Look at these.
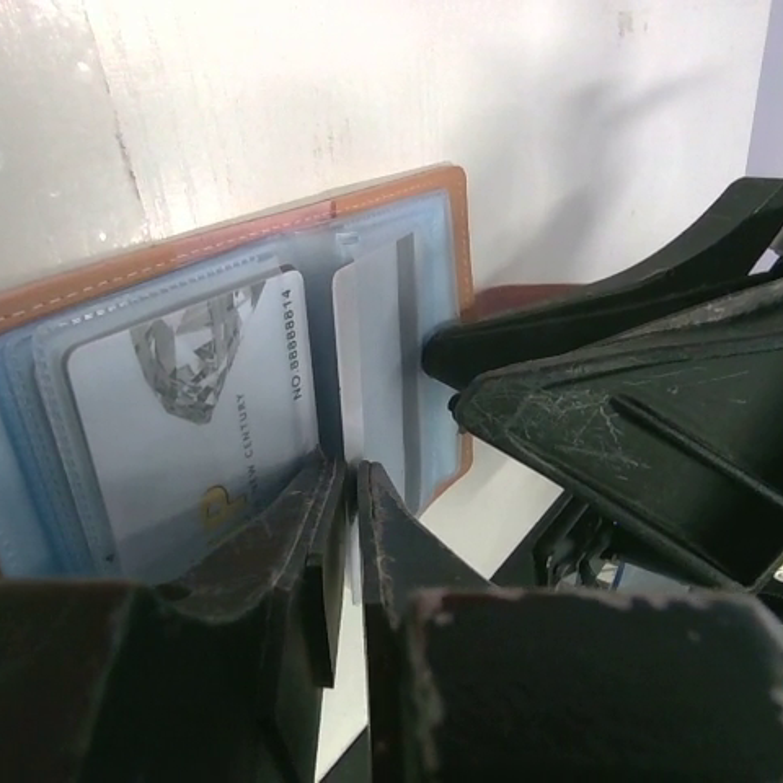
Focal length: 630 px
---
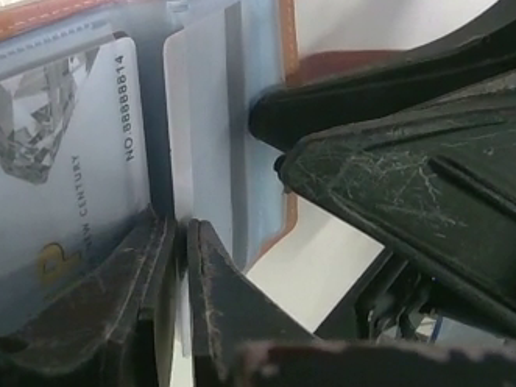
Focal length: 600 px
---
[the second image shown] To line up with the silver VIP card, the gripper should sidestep left.
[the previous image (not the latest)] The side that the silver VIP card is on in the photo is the left.
